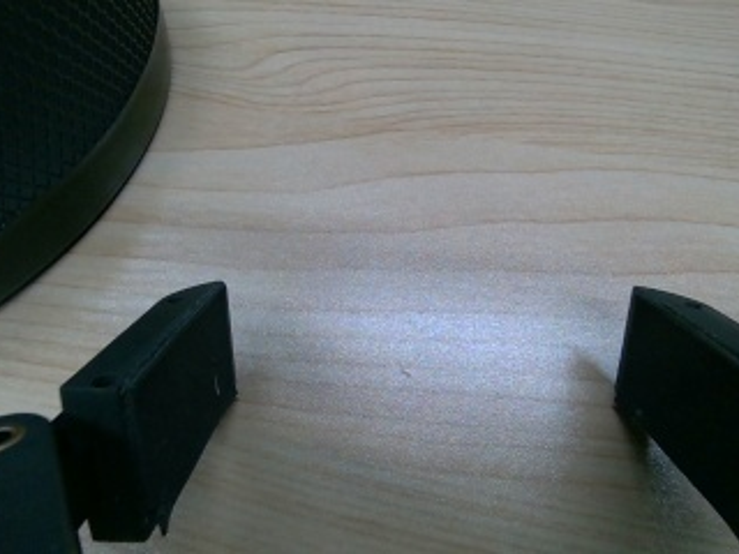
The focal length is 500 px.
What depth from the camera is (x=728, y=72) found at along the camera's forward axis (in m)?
0.15

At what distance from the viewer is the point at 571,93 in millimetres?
142

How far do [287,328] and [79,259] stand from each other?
52 millimetres

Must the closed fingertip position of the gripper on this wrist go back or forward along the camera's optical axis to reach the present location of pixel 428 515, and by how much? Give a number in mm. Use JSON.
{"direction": "back", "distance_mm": 22}

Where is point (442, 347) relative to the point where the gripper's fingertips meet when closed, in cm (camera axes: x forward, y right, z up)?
(-0.7, 0.4, -0.8)

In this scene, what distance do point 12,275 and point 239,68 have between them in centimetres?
8.3

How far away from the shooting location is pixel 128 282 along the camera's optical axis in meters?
0.11

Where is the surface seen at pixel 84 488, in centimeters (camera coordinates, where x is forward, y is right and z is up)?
(6.1, -3.4, -2.6)

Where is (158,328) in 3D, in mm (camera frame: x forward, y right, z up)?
(70, -29, -7)

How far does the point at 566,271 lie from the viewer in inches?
4.48

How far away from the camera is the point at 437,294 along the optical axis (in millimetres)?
111

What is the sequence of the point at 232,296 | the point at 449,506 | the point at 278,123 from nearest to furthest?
the point at 449,506
the point at 232,296
the point at 278,123

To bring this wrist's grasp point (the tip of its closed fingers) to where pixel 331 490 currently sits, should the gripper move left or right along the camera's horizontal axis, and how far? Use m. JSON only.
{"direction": "left", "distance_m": 0.019}

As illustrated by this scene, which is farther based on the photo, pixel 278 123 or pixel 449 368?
pixel 278 123

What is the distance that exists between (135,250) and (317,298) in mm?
45

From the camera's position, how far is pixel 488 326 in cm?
10.7

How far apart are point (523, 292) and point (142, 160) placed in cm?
10.1

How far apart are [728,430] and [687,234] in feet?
0.23

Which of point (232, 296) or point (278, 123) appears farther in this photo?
point (278, 123)

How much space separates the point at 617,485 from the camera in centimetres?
9.1

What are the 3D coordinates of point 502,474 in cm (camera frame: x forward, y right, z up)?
(9.3, 2.5, -3.7)

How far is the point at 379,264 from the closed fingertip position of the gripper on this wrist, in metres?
0.01

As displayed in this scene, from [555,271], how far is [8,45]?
0.12 metres

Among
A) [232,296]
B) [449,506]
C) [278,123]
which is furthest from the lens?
[278,123]

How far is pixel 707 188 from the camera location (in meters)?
0.12

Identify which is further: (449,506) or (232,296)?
(232,296)

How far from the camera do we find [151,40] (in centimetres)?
13.0
